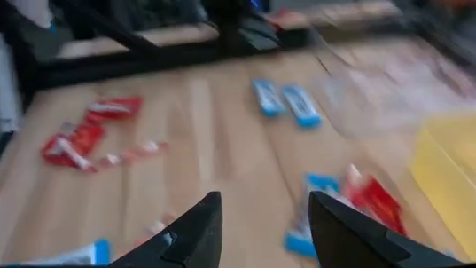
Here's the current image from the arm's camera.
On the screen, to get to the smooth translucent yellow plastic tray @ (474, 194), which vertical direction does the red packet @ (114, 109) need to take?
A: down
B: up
A
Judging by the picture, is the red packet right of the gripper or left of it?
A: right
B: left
B
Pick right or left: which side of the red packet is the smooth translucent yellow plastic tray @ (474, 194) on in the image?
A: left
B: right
B
